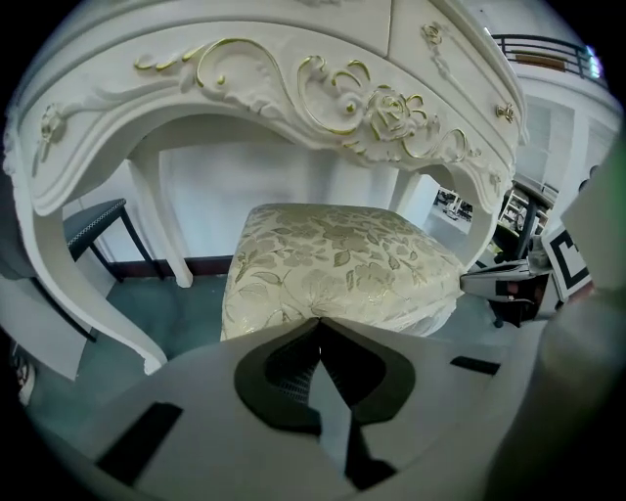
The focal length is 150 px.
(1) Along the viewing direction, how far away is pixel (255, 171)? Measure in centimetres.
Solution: 42.8 cm from the camera.
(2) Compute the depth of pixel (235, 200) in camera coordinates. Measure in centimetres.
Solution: The camera is 45.6 cm from pixel (235, 200).
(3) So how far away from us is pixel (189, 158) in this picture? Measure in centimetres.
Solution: Looks like 32.0 cm.
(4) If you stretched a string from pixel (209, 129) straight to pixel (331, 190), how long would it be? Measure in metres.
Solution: 0.460 m
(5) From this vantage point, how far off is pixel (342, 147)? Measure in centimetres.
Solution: Its depth is about 9.9 cm.
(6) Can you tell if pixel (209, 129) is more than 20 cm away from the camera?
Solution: Yes.
